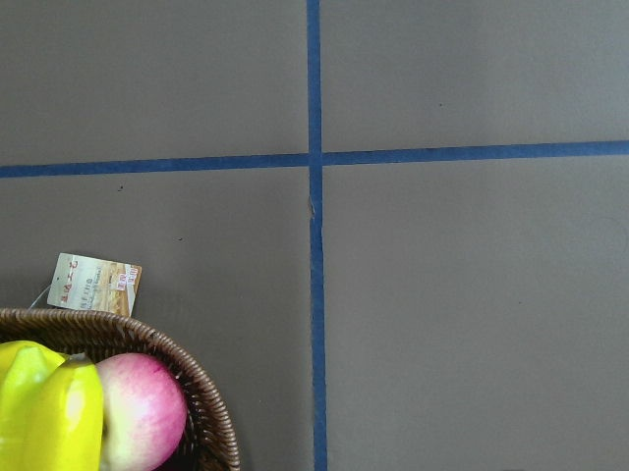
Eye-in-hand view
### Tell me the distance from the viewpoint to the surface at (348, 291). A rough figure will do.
35 centimetres

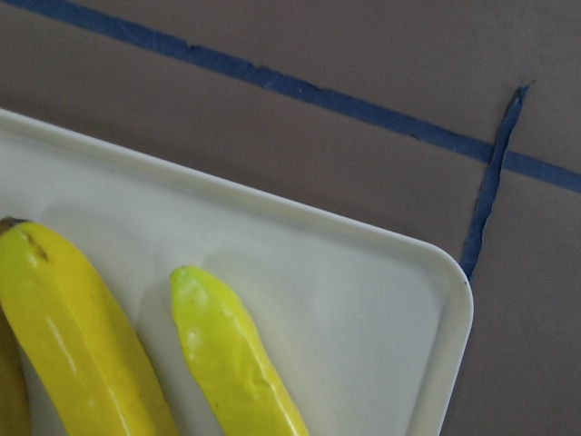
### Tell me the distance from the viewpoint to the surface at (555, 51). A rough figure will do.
22 centimetres

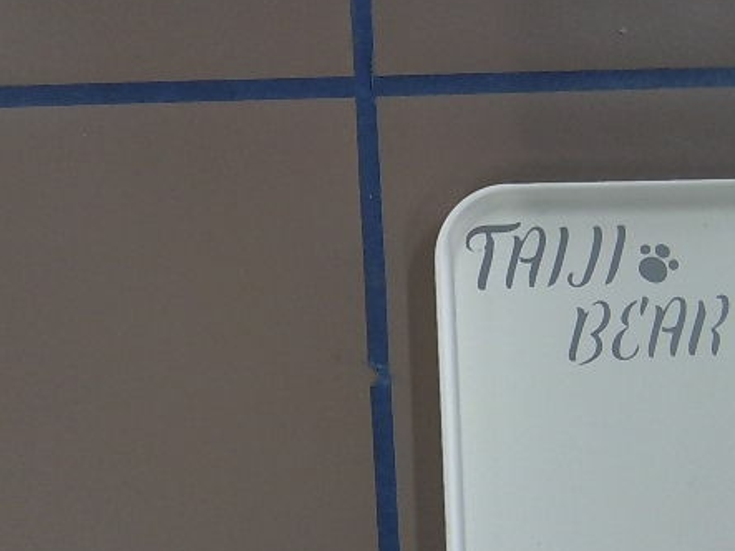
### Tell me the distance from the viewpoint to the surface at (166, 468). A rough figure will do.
35 centimetres

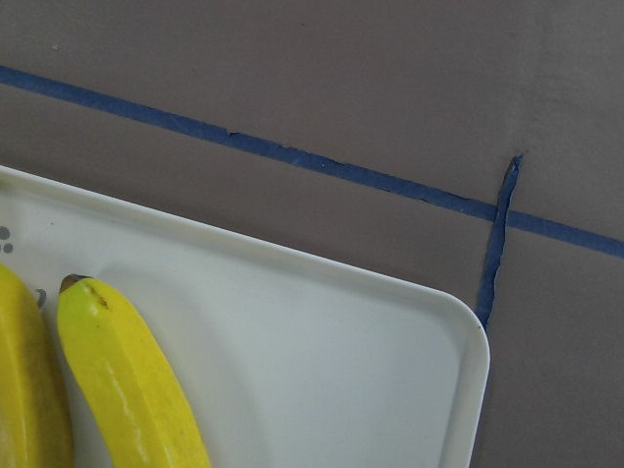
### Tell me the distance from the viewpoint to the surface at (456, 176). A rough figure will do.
27 centimetres

